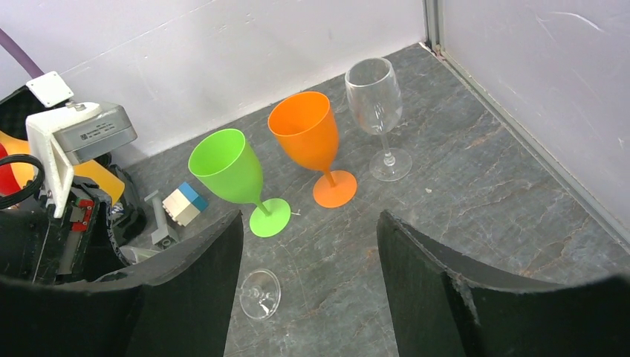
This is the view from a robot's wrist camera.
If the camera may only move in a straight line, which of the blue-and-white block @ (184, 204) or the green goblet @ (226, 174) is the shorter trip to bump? the green goblet
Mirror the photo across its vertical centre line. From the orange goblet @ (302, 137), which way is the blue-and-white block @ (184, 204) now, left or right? right
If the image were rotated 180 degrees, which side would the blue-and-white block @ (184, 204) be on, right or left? right
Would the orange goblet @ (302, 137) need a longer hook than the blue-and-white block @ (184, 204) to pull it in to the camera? no
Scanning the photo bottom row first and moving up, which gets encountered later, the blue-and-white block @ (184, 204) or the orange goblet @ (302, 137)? the orange goblet
